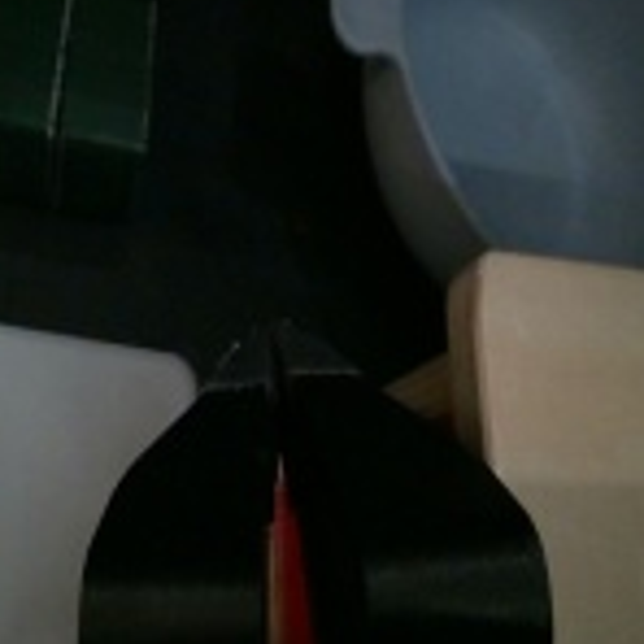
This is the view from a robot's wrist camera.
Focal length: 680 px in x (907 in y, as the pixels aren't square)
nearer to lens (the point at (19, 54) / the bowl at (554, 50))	The point at (19, 54).
